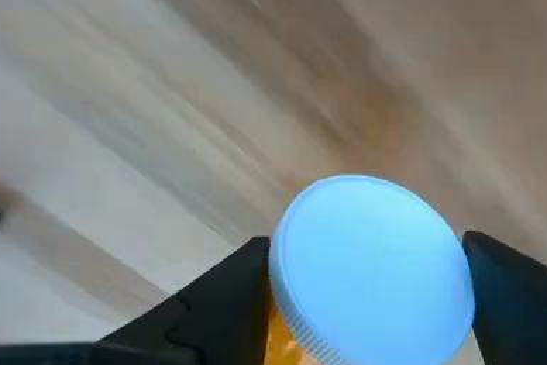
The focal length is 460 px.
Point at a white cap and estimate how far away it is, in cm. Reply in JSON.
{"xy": [368, 262], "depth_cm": 9.3}
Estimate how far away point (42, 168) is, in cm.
15.6
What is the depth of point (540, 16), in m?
0.112
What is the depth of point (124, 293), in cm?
19.2
